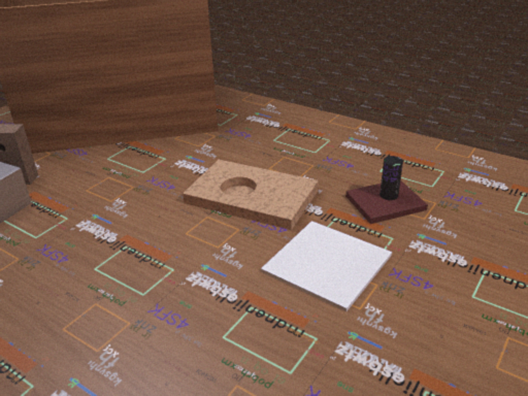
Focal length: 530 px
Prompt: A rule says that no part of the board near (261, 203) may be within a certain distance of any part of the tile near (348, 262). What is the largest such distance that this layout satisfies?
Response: Roughly 1.3 cm.

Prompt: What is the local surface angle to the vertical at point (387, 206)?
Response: Roughly 90 degrees.

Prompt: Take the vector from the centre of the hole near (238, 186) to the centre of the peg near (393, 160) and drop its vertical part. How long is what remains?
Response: Roughly 16.8 cm.

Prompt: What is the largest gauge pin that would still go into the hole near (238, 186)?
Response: Roughly 4.1 cm.

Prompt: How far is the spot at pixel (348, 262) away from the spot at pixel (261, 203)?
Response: Roughly 12.0 cm.

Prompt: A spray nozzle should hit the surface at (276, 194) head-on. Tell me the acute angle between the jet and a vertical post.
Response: Roughly 0 degrees.

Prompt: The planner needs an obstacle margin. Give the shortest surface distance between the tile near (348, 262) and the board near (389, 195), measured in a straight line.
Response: Roughly 3.5 cm.

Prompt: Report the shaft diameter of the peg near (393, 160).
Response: Roughly 2.1 cm.

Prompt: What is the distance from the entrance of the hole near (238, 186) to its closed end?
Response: Roughly 1.2 cm.

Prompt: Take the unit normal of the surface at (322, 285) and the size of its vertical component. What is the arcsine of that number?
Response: Roughly 90 degrees.

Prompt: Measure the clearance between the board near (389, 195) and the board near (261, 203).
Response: Roughly 3.3 cm.

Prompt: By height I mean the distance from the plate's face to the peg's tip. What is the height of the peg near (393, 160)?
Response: Roughly 4.4 cm.

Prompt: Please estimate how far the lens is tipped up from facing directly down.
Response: Roughly 56 degrees.

